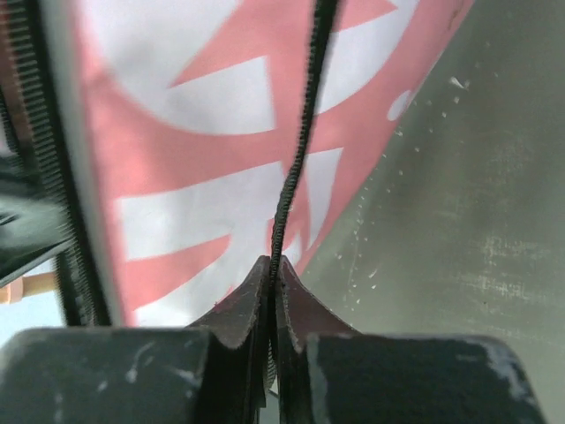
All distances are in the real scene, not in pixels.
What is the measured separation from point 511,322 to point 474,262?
0.04 meters

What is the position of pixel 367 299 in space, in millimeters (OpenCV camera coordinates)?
(72, 71, 293)

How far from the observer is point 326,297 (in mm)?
325

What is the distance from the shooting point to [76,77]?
9.2cm

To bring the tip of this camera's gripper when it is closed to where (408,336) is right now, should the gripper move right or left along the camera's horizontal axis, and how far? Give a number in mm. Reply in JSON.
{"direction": "right", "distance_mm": 16}

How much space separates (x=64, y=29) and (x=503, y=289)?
25.5 centimetres

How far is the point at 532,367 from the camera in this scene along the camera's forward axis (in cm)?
21.3

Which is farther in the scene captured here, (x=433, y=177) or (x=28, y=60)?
(x=433, y=177)

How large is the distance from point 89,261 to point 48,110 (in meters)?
0.05

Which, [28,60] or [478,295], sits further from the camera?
[478,295]

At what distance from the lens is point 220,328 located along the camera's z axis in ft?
0.24

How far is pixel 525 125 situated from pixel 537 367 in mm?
148

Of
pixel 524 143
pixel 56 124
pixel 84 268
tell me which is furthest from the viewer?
pixel 524 143

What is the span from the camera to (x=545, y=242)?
201mm

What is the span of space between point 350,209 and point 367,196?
0.02 metres

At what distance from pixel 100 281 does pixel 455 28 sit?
0.808ft

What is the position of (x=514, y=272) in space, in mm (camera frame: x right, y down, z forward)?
(145, 36, 214)

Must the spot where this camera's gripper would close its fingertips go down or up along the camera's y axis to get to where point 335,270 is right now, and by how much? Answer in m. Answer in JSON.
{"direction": "down", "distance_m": 0.030}

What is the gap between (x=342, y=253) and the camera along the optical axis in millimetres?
305

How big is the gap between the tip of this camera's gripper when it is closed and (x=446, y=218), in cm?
14.9

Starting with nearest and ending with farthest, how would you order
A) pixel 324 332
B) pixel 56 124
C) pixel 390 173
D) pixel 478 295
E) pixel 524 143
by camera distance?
pixel 324 332, pixel 56 124, pixel 524 143, pixel 478 295, pixel 390 173

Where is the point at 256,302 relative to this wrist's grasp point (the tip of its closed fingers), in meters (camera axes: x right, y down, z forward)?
(-0.003, 0.003, -0.057)

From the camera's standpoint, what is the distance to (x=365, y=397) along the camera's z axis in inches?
1.19

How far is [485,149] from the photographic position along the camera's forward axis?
217 millimetres

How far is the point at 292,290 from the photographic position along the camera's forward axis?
10.2 cm

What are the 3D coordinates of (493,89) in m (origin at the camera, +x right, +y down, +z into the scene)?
(0.129, -0.077, 0.210)

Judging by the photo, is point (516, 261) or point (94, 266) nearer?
point (94, 266)
